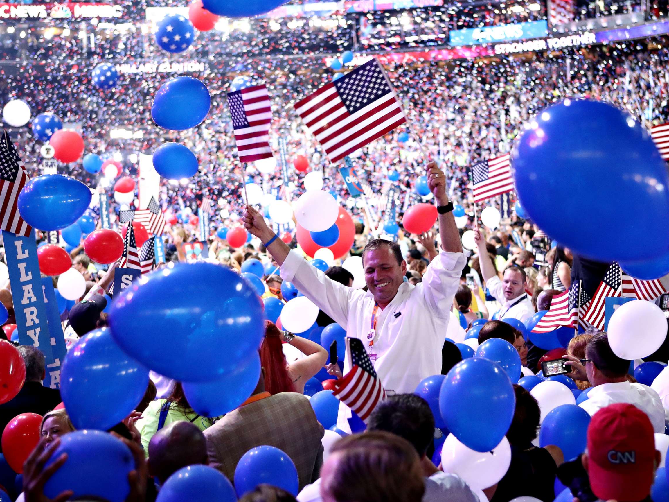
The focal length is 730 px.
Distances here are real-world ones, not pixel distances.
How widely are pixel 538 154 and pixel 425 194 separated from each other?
13.2 meters

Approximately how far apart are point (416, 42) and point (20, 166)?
29028 millimetres

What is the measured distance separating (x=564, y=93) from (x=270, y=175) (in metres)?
11.0

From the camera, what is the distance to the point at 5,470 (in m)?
3.30

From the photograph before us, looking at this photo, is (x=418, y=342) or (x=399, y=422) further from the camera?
(x=418, y=342)

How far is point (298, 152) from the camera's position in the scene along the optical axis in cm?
2803

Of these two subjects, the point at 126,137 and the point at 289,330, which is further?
the point at 126,137

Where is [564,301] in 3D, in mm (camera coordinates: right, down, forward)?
(1598, 355, 5026)

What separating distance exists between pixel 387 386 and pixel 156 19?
28.2 m

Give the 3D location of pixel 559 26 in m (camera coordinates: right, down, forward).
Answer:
(8.60, -8.58, 27.60)

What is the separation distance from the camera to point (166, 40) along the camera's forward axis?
7243mm

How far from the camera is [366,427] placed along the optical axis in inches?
115

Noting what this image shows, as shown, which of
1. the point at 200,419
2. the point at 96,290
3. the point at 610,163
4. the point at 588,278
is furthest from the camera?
the point at 96,290

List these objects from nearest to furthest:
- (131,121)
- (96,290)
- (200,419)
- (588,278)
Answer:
(200,419), (588,278), (96,290), (131,121)

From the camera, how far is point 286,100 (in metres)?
32.4

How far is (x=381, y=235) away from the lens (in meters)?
10.0

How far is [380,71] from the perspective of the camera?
505cm

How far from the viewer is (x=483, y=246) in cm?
609

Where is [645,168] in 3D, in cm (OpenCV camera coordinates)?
(91, -24, 210)

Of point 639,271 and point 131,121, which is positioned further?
point 131,121

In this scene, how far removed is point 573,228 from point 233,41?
32.0m

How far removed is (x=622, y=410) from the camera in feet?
6.57

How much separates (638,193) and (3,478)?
2922mm
